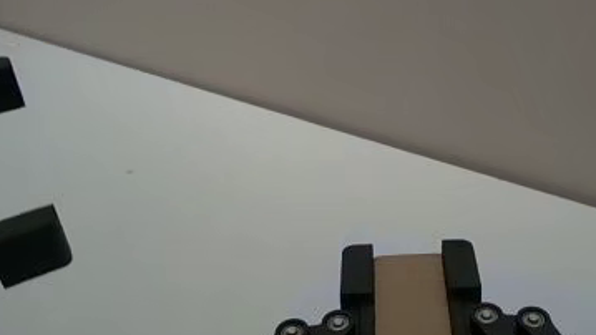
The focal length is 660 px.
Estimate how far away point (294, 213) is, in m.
0.472
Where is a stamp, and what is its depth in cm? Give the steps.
Position in the image: (414, 319)
Edge pixels: (376, 326), (451, 325)
Size in pixels = √((451 − 376)² + (326 − 325)²) = 75 px
Real size ≈ 1.8 cm
Depth = focal length × real size ÷ size in pixels = 660 × 1.8 ÷ 75 = 15.8 cm
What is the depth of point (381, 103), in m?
0.551
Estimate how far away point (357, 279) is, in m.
0.160
